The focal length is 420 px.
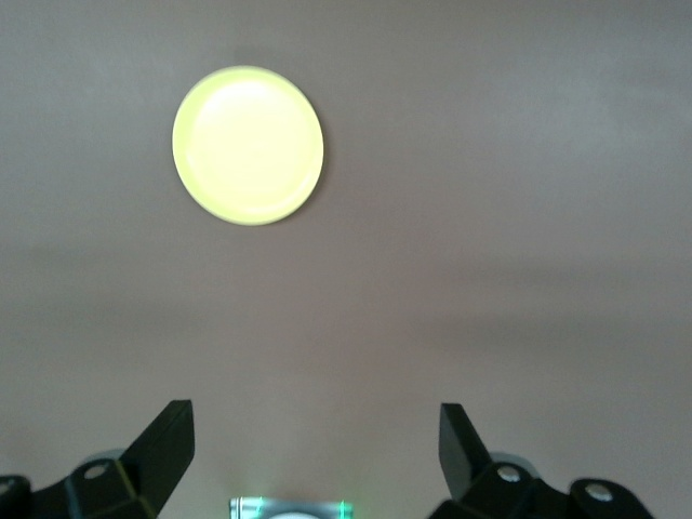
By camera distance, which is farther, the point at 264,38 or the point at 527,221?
the point at 527,221

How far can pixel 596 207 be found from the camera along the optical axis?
0.54 m

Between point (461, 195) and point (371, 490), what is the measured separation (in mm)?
466

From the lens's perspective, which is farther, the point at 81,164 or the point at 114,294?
the point at 114,294

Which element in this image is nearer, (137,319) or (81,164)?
(81,164)

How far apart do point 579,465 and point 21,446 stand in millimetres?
849

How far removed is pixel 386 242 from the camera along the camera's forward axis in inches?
21.75

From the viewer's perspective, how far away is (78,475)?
10.4cm

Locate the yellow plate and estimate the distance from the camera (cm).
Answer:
(248, 146), 52.0 cm

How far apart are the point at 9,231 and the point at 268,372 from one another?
395 millimetres

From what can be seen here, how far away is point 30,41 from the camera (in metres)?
0.50

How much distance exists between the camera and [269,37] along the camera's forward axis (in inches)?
19.47

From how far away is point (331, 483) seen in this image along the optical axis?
643 millimetres

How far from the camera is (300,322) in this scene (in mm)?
580

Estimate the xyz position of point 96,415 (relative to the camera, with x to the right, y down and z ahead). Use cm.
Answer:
(-37.6, 23.1, 61.8)

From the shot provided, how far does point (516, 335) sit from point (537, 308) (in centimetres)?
4.8

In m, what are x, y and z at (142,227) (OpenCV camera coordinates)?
(-0.273, -0.044, 0.550)

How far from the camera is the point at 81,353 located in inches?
23.38
